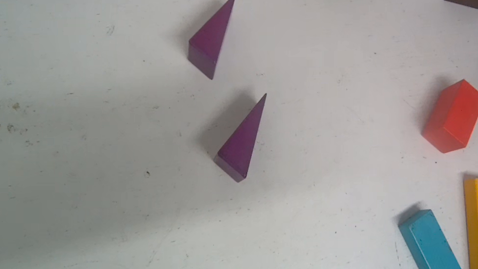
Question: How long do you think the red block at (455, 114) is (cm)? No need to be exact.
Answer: Best guess, 7cm.

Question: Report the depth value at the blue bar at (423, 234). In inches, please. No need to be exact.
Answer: Around 11in.

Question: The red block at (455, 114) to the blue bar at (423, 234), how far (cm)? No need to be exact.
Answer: It comes to 11cm.

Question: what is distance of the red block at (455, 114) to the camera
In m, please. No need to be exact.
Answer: 0.31m from the camera.

